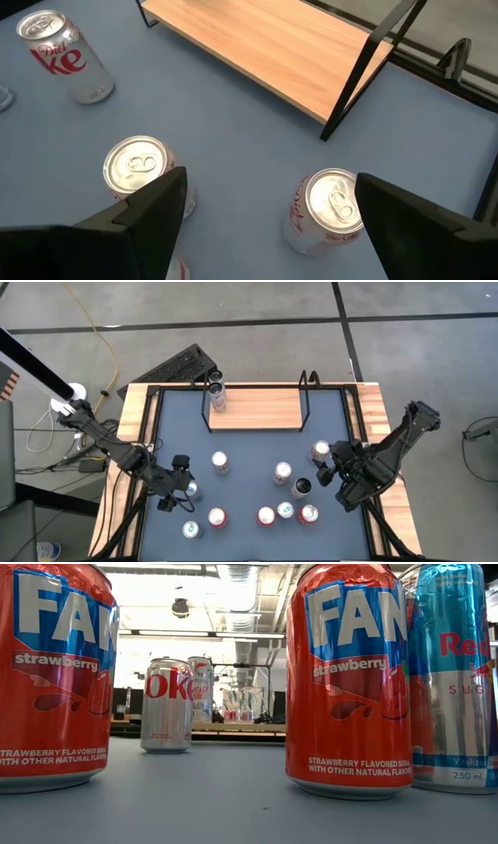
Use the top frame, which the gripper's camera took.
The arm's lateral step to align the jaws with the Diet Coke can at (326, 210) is 4.9 centimeters right.
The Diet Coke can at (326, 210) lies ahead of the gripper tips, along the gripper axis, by 7.5 centimeters.
